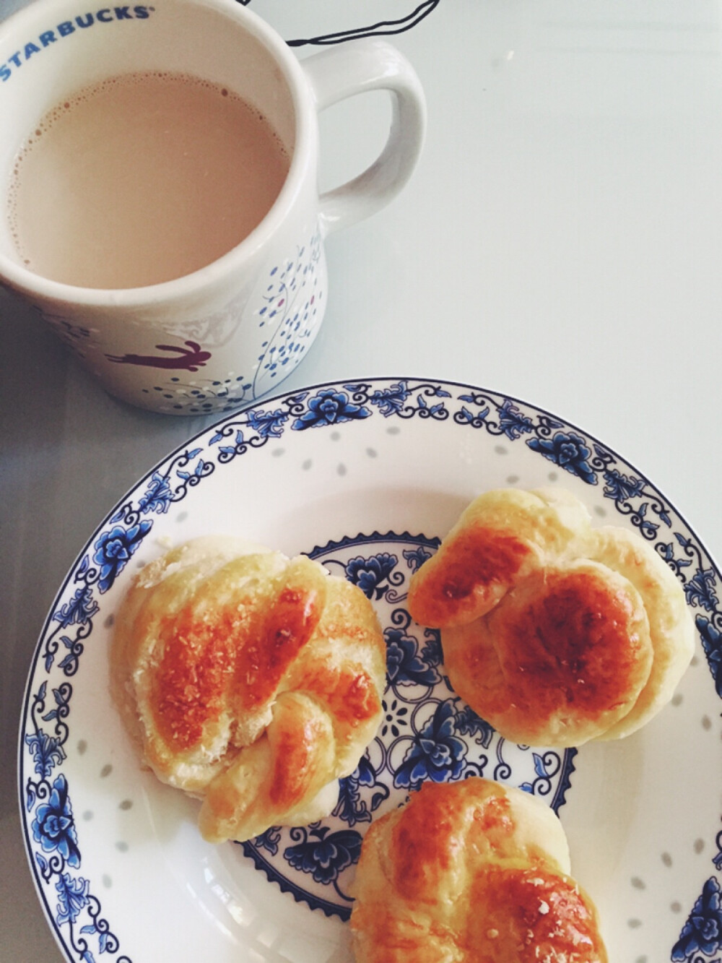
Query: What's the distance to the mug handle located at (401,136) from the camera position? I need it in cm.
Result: 33.6 cm
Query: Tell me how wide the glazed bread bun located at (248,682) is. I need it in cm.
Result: 7.2 cm
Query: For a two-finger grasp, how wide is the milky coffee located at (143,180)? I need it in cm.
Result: 7.5 cm
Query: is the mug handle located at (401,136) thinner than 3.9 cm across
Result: yep
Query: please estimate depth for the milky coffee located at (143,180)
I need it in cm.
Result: 33.6 cm
